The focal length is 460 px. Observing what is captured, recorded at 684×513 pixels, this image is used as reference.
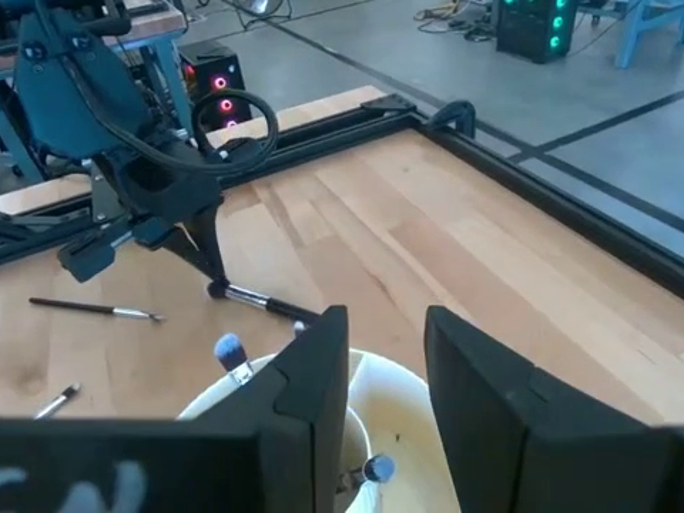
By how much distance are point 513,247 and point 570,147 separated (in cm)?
219.6

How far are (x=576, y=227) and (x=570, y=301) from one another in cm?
10.3

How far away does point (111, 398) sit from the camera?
0.39 m

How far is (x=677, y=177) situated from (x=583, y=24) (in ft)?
6.71

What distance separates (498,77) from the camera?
10.439ft

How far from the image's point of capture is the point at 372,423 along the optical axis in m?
0.27

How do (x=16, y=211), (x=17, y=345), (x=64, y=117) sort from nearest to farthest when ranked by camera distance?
(x=64, y=117)
(x=17, y=345)
(x=16, y=211)

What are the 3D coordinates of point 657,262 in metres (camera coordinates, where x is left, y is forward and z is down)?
(-0.278, 0.406, 0.006)

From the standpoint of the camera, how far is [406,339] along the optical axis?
0.40 m

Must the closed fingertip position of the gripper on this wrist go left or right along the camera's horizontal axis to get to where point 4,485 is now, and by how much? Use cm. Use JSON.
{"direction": "left", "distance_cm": 3.7}

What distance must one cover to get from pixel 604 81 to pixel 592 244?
9.922 ft

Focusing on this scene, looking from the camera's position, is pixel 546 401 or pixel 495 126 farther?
pixel 495 126

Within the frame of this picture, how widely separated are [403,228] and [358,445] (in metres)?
0.33

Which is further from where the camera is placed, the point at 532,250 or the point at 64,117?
the point at 532,250

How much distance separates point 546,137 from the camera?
2.46 m

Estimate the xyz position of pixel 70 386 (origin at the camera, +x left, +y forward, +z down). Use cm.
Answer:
(23.4, 39.8, 11.2)

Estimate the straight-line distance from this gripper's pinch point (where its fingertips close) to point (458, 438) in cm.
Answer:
3.2

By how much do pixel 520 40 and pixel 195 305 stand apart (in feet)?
12.03

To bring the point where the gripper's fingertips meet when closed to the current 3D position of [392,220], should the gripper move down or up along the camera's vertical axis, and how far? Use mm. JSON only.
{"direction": "up", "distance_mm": 59}

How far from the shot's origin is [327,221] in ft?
1.78

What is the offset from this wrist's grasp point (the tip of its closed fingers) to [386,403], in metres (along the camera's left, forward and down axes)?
(-0.015, 0.157, 0.066)

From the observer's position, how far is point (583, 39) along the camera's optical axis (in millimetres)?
3502

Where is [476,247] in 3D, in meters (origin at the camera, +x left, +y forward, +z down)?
(-0.138, 0.477, -0.010)

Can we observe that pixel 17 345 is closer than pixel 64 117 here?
No

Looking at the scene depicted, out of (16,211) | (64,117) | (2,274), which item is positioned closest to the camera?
(64,117)

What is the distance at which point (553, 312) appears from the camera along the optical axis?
39.8 cm

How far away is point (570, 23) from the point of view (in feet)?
10.42
